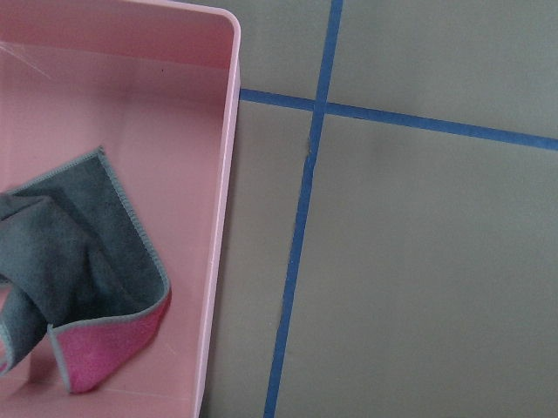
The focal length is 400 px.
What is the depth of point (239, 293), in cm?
37.1
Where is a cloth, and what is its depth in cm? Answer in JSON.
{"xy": [78, 279], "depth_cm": 33.6}
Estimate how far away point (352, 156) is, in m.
0.364
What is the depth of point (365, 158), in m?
0.364
